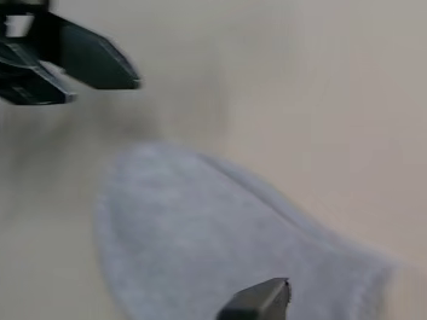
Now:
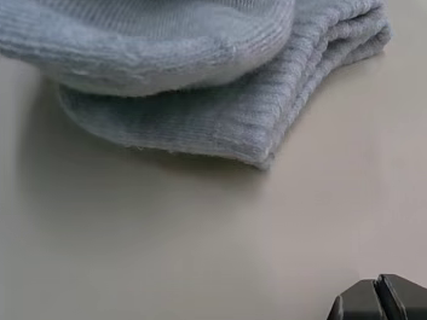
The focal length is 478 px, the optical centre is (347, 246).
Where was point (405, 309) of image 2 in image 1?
on the gripper
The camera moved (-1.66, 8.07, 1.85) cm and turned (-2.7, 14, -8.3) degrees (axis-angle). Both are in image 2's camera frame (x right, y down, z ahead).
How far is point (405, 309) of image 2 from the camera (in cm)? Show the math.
In image 1: it moves with the camera, so can't triangulate
Depth ≈ 7.3 cm
